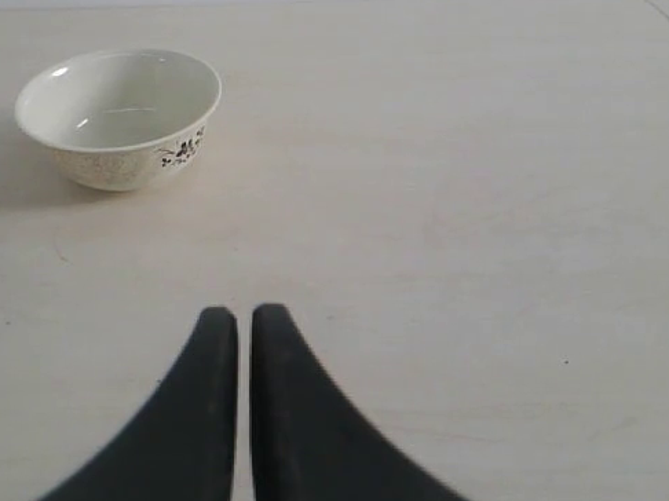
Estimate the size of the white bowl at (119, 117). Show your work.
Actual span ≈ 11.0 cm
Opposite edges: (17, 120), (207, 120)
Span in pixels = 207 − 17 = 190 px
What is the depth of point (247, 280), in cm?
36.2
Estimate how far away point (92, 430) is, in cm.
29.3
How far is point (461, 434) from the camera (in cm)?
28.8
